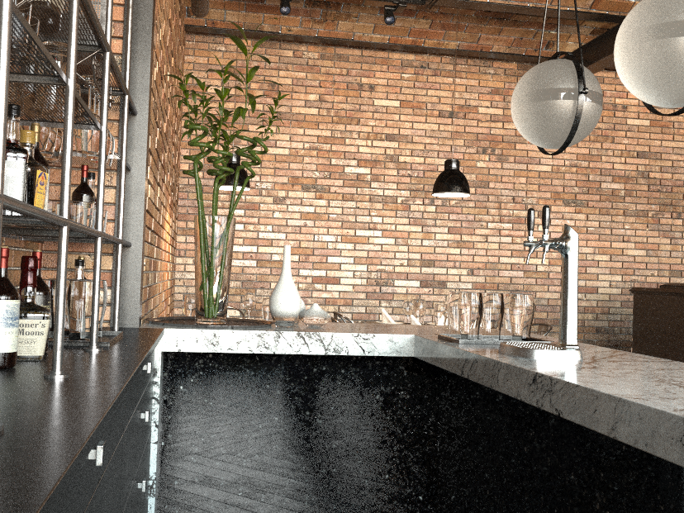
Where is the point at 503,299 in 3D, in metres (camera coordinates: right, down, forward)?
(0.69, 0.18, 3.15)

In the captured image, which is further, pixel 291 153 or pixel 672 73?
pixel 291 153

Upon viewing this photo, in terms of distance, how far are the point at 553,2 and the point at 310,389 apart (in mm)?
4358

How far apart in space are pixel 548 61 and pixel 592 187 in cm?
568

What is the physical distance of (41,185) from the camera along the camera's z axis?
6.33ft

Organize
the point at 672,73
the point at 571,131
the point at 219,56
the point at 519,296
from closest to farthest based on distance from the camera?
1. the point at 672,73
2. the point at 571,131
3. the point at 519,296
4. the point at 219,56

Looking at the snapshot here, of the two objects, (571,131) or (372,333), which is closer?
(571,131)

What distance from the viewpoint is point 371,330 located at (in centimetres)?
350

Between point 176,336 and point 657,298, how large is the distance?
15.5 feet

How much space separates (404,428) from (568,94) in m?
1.74

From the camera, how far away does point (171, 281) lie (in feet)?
20.9

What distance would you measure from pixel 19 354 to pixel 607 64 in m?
6.47

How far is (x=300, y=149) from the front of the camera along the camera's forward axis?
7499mm

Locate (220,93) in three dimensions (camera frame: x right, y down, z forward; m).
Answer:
(-0.56, -0.75, 3.35)

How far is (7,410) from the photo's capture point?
1264 millimetres

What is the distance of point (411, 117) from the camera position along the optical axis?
7724 mm

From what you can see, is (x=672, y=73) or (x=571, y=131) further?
(x=571, y=131)

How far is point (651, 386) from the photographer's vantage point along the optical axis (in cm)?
193

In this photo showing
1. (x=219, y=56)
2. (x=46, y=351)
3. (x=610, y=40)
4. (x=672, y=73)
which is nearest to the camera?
(x=672, y=73)

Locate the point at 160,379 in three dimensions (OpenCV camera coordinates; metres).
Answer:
(-0.79, 0.54, 3.19)

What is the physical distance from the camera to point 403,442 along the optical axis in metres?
3.55

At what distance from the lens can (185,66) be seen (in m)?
7.30

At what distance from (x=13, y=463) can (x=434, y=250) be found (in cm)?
697
